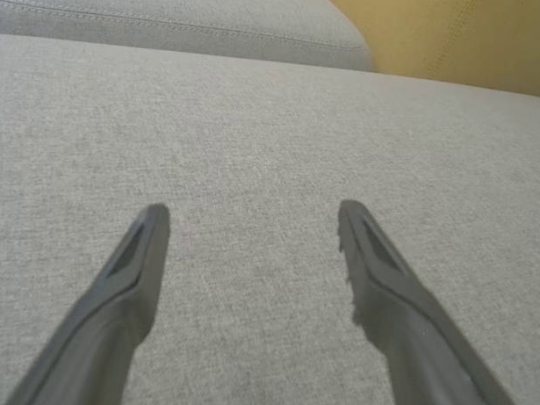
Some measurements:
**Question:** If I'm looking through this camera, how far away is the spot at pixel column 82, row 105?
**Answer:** About 22.2 centimeters.

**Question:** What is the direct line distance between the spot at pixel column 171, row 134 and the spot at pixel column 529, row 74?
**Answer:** Around 65.0 centimeters, point to point.

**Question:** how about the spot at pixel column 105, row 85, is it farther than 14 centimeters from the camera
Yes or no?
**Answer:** Yes.

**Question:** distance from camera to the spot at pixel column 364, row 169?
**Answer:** 24.6 centimeters from the camera.

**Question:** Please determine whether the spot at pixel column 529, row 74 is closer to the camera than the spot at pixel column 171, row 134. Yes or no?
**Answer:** No.

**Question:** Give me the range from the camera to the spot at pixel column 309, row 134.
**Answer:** 26.1 centimeters or so.

